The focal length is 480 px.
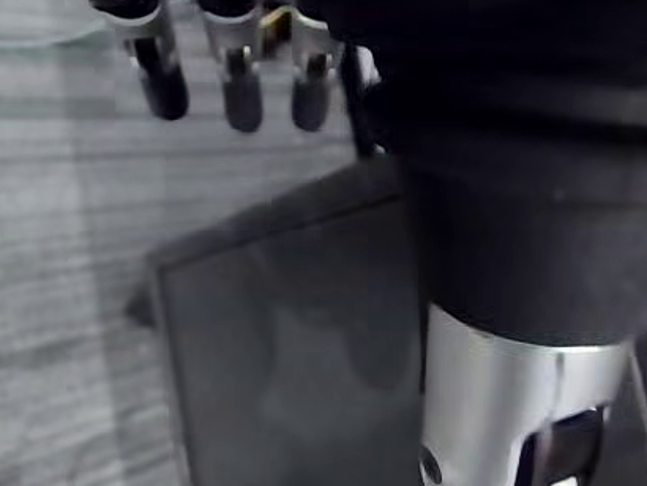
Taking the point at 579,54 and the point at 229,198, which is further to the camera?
the point at 229,198

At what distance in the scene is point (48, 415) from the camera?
0.50 m

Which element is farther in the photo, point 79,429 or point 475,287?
point 79,429

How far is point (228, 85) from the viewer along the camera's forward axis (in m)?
0.18

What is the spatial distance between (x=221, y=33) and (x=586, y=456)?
0.14m

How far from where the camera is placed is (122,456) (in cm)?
54.1

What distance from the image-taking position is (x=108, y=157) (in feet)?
1.87

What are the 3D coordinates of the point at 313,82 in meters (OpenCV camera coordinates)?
(-0.004, -0.056, 0.164)

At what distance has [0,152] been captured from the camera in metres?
0.50

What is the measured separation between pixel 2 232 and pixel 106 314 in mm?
147

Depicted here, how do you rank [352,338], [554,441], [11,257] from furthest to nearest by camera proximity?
[11,257] → [352,338] → [554,441]

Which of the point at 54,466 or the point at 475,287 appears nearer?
the point at 475,287

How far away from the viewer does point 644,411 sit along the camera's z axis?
97 mm

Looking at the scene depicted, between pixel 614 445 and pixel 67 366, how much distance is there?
1.805ft

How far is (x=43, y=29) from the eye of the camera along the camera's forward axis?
54.2 centimetres

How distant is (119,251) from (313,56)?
49.0 cm

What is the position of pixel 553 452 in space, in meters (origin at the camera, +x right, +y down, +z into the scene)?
(0.030, 0.028, 0.067)

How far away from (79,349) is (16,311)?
0.08m

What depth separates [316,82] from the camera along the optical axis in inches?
6.45

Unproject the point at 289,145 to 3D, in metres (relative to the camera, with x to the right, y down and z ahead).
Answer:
(-0.053, -0.151, 0.728)

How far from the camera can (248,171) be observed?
68.1 centimetres

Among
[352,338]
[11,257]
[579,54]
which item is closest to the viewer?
[579,54]

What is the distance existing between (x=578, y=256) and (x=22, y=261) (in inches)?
22.79
